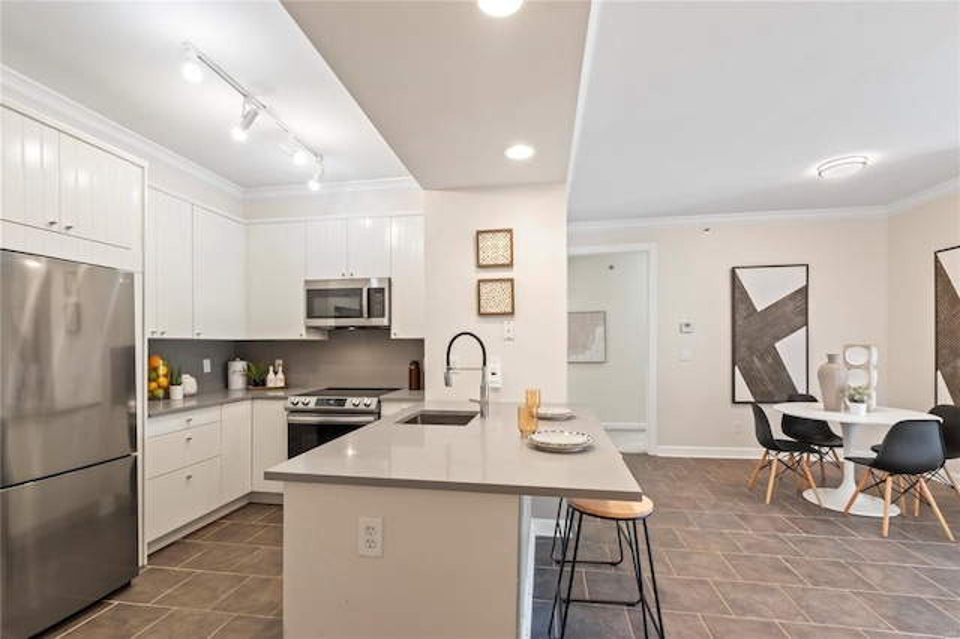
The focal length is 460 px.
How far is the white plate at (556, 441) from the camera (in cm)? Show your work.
Edges: (527, 441), (593, 441)
True size ≈ 24.9 cm
Size in pixels = 593 - 527 = 66 px
Depth = focal length * true size / size in pixels = 460 * 24.9 / 66 = 173.5 cm
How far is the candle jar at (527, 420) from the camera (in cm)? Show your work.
Edges: (526, 405), (526, 437)
True size ≈ 13.7 cm
Size in pixels = 437 - 405 = 32 px
Depth = focal length * true size / size in pixels = 460 * 13.7 / 32 = 196.9 cm
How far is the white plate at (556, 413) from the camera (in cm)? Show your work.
Edges: (536, 413), (575, 413)
True size ≈ 19.6 cm
Size in pixels = 575 - 536 = 39 px
Depth = focal length * true size / size in pixels = 460 * 19.6 / 39 = 231.2 cm
